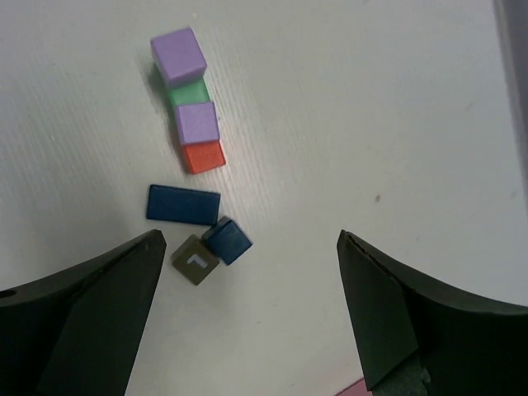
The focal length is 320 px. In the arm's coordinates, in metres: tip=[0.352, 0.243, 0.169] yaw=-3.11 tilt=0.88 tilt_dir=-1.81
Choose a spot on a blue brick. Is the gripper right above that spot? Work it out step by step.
Blue brick: at (171, 204)
Where the gripper would land: (206, 214)
Gap right in the image ≈ -0.030 m
Gap up in the image ≈ 0.009 m
Image right, in the arm's axes = (cos(yaw), sin(yaw)) = (cos(-3.11), sin(-3.11)) = (-1.000, -0.032)
Image up, in the arm's axes = (-sin(yaw), cos(yaw)) = (0.032, -1.000)
Move = gap right * image right + gap up * image up = -0.030 * (-1.000, -0.032) + 0.009 * (0.032, -1.000) = (0.030, -0.008) m
Goal = tip + move = (0.352, 0.243) + (0.030, -0.008) = (0.382, 0.235) m
Length of the move = sqrt(0.030^2 + (-0.008)^2) = 0.031 m
Lined up (within 0.02 m)? 0.031 >= 0.02, so no
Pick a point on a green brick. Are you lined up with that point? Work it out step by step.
Green brick: at (195, 92)
Where the gripper would land: (206, 214)
Gap right in the image ≈ -0.013 m
Gap up in the image ≈ 0.098 m
Image right, in the arm's axes = (cos(yaw), sin(yaw)) = (cos(-3.11), sin(-3.11)) = (-1.000, -0.032)
Image up, in the arm's axes = (-sin(yaw), cos(yaw)) = (0.032, -1.000)
Move = gap right * image right + gap up * image up = -0.013 * (-1.000, -0.032) + 0.098 * (0.032, -1.000) = (0.016, -0.098) m
Goal = tip + move = (0.352, 0.243) + (0.016, -0.098) = (0.368, 0.145) m
Length of the move = sqrt(0.016^2 + (-0.098)^2) = 0.099 m
Lined up (within 0.02 m)? 0.099 >= 0.02, so no
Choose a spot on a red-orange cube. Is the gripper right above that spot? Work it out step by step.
Red-orange cube: at (204, 157)
Where the gripper would land: (206, 214)
Gap right in the image ≈ -0.004 m
Gap up in the image ≈ 0.048 m
Image right, in the arm's axes = (cos(yaw), sin(yaw)) = (cos(-3.11), sin(-3.11)) = (-1.000, -0.032)
Image up, in the arm's axes = (-sin(yaw), cos(yaw)) = (0.032, -1.000)
Move = gap right * image right + gap up * image up = -0.004 * (-1.000, -0.032) + 0.048 * (0.032, -1.000) = (0.006, -0.048) m
Goal = tip + move = (0.352, 0.243) + (0.006, -0.048) = (0.358, 0.195) m
Length of the move = sqrt(0.006^2 + (-0.048)^2) = 0.048 m
Lined up (within 0.02 m)? 0.048 >= 0.02, so no
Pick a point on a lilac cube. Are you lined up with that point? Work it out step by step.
Lilac cube: at (176, 53)
Where the gripper would land: (206, 214)
Gap right in the image ≈ -0.028 m
Gap up in the image ≈ 0.116 m
Image right, in the arm's axes = (cos(yaw), sin(yaw)) = (cos(-3.11), sin(-3.11)) = (-1.000, -0.032)
Image up, in the arm's axes = (-sin(yaw), cos(yaw)) = (0.032, -1.000)
Move = gap right * image right + gap up * image up = -0.028 * (-1.000, -0.032) + 0.116 * (0.032, -1.000) = (0.032, -0.115) m
Goal = tip + move = (0.352, 0.243) + (0.032, -0.115) = (0.384, 0.128) m
Length of the move = sqrt(0.032^2 + (-0.115)^2) = 0.119 m
Lined up (within 0.02 m)? 0.119 >= 0.02, so no
